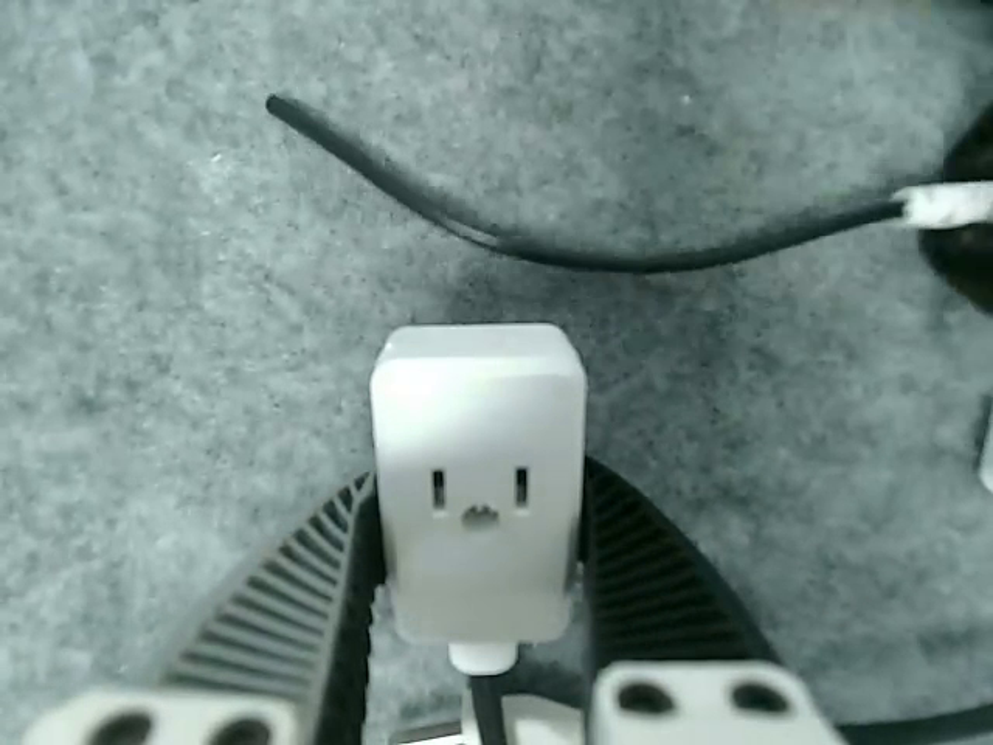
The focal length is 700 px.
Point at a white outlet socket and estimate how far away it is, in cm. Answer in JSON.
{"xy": [478, 412], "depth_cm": 10.3}
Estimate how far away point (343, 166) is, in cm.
13.8
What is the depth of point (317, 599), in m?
0.090
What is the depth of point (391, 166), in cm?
13.8
